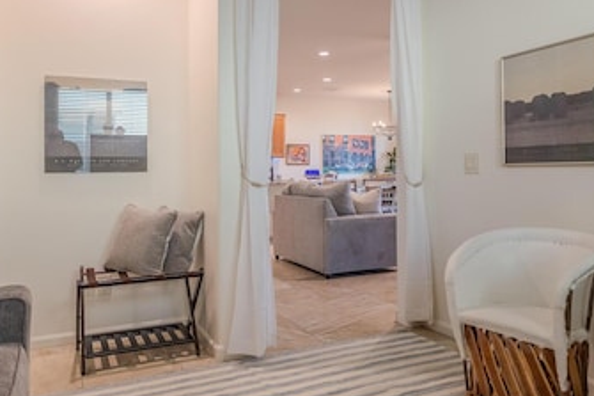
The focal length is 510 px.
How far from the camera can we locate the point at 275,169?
34.1 ft

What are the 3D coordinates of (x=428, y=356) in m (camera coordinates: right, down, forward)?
(0.81, 0.95, 3.11)

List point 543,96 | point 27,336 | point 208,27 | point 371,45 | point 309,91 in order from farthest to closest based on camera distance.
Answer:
1. point 309,91
2. point 371,45
3. point 208,27
4. point 543,96
5. point 27,336

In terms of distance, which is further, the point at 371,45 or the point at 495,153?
the point at 371,45

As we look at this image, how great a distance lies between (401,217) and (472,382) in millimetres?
1419

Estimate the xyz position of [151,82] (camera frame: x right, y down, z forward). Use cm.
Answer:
(-102, -82, 362)

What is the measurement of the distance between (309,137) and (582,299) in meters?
8.88

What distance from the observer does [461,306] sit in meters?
2.37

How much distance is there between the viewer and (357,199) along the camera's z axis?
6029mm

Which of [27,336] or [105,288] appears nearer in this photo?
[27,336]

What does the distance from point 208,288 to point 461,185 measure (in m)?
1.79

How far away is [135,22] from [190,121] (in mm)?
781

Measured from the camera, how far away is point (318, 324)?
3879 millimetres

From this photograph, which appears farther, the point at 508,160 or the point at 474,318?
the point at 508,160

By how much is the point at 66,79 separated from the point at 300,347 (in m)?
2.33

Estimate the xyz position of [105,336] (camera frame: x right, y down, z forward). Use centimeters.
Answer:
(-128, 92, 355)

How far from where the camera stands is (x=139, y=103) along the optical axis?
11.8ft

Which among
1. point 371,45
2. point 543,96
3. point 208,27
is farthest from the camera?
point 371,45

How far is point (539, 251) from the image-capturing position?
96.9 inches

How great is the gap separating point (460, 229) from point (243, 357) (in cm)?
161

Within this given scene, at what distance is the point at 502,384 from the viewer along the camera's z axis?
2228 mm

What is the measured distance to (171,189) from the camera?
12.3 ft

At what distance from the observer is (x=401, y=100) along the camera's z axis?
11.6ft
